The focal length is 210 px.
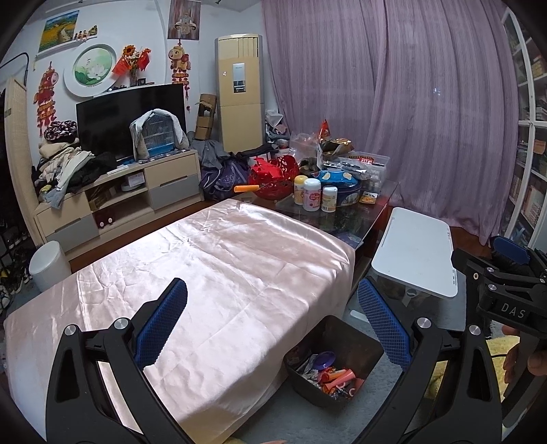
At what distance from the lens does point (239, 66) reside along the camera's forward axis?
168.0cm

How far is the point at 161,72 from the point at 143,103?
0.438 meters

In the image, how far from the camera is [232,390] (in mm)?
235

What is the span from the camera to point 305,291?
403mm

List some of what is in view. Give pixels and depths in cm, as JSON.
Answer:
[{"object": "black trash bin", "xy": [356, 345], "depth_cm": 47.0}, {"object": "small white side table", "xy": [414, 249], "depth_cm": 68.5}]

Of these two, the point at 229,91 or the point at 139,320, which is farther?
the point at 229,91

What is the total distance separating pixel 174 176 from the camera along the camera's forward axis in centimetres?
156.0

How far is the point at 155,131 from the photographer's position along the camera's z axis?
143.8cm

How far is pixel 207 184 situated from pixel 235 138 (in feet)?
2.038

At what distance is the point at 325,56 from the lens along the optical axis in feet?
4.969

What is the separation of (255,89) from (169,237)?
6.092 ft

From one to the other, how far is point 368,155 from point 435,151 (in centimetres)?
79.4

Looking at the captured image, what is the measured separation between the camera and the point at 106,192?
124.5 cm

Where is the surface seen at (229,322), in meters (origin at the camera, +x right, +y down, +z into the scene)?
(-0.079, 0.183, 0.340)

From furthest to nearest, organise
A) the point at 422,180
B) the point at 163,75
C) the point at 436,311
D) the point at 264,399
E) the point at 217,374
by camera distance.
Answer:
the point at 163,75
the point at 422,180
the point at 436,311
the point at 264,399
the point at 217,374

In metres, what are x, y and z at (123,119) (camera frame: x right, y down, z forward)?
(-1.324, -0.890, 1.349)

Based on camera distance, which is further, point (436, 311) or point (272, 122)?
point (272, 122)

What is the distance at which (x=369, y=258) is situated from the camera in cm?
99.3
